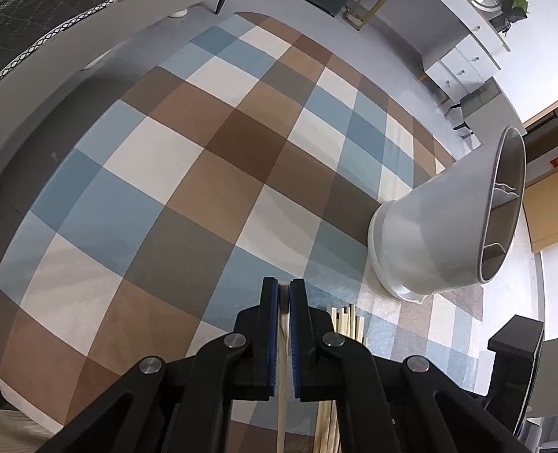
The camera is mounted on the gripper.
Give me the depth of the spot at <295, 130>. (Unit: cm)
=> 27.8 cm
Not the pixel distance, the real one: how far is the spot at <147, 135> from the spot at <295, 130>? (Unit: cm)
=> 15.2 cm
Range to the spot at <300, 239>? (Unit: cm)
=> 23.6 cm
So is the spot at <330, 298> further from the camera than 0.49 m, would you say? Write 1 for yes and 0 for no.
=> 0
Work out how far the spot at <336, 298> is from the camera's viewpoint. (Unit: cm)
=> 23.3 cm
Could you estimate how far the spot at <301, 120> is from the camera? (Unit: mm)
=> 288 mm
